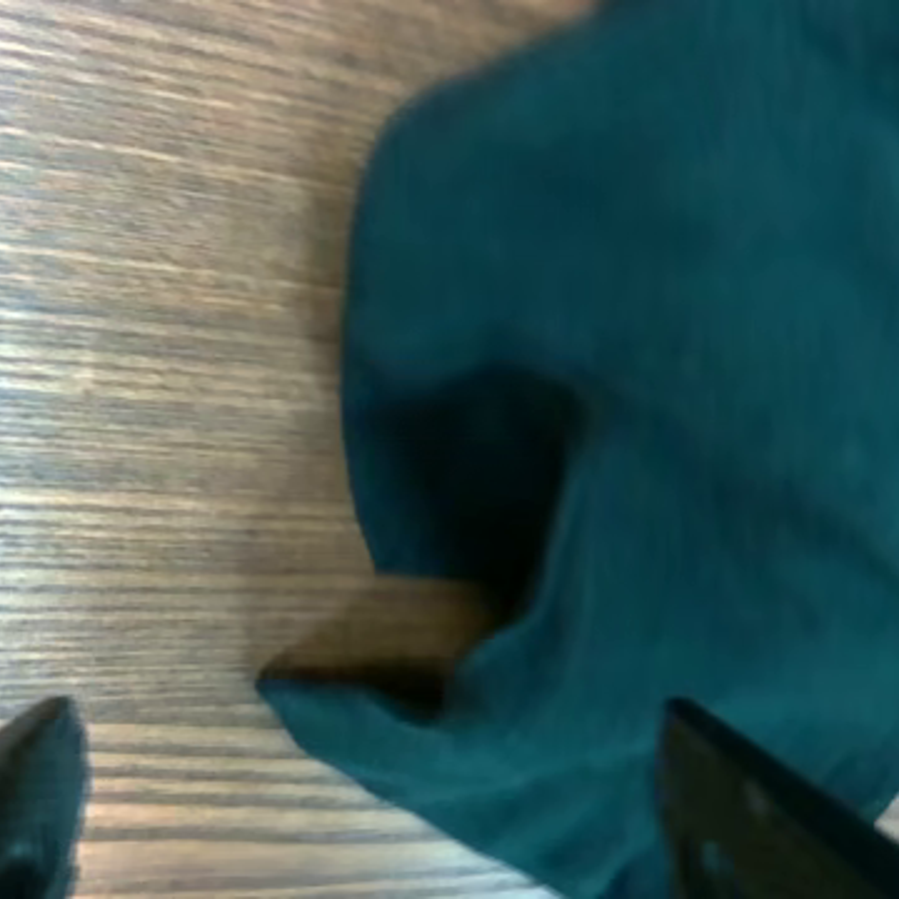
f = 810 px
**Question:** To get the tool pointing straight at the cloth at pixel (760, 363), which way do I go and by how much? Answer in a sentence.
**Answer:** Depth aside, aligning with the cloth at pixel (760, 363) needs a move of 7.0 centimetres right and 2.3 centimetres up.

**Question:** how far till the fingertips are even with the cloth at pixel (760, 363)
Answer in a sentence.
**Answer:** Ignoring sideways offset, the cloth at pixel (760, 363) is ahead of the fingertips along the gripper's axis by 6.7 centimetres.

